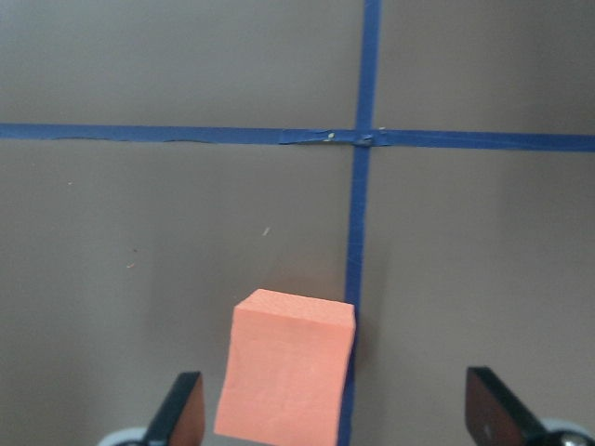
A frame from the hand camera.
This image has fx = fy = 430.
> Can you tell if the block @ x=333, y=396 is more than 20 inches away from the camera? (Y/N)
N
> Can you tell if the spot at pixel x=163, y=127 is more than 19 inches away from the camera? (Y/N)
N
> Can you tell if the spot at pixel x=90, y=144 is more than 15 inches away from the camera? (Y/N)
N
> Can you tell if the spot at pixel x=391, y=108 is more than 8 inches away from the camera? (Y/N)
Y
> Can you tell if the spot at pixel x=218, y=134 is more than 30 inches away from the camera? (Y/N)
N
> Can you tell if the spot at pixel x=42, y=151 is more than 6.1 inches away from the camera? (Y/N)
Y
